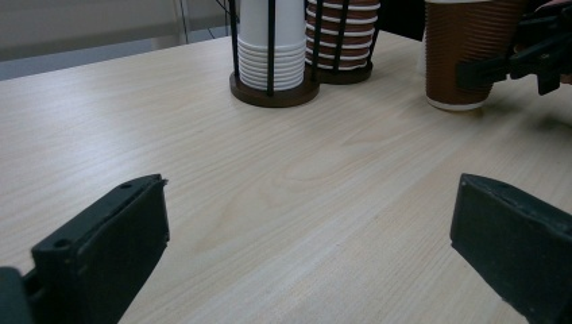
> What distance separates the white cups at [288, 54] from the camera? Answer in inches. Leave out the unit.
12
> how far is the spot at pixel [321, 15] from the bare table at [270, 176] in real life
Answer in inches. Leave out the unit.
8
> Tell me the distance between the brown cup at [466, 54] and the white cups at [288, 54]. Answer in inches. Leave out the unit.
7
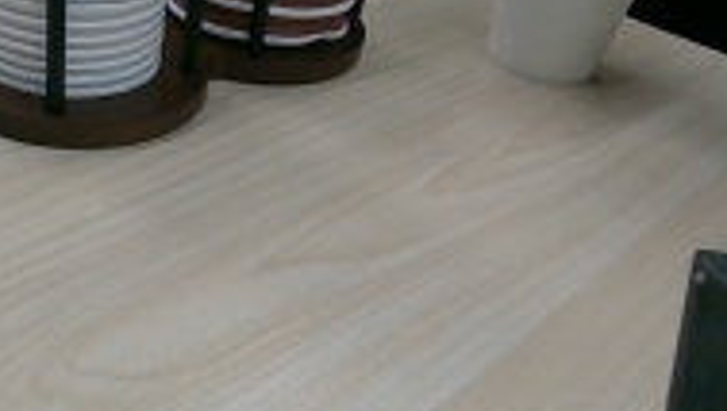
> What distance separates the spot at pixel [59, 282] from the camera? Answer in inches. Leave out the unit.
9
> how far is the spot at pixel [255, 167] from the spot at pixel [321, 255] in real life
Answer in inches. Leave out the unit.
2
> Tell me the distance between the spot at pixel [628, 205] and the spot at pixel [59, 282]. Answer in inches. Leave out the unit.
9
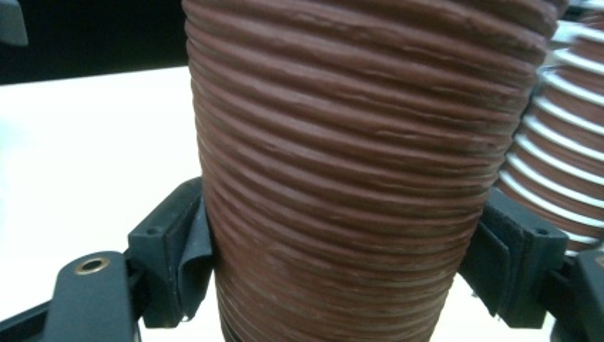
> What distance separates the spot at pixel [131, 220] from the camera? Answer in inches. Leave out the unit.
9
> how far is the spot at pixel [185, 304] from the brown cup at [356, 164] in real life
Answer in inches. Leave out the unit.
2
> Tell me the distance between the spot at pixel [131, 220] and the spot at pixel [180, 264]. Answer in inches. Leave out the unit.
8
